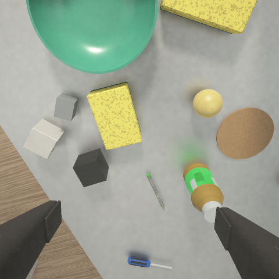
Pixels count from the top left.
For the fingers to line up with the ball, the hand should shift 0.095 meters right.
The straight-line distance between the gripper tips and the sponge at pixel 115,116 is 0.202 meters.
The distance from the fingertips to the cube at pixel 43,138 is 0.239 meters.
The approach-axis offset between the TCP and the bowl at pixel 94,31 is 0.192 meters.
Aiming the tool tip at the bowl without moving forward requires 0.063 meters left and 0.160 meters up.
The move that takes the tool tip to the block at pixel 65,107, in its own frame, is 0.109 meters left, 0.056 meters up and 0.191 meters forward.
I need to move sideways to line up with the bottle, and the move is 0.097 meters right.
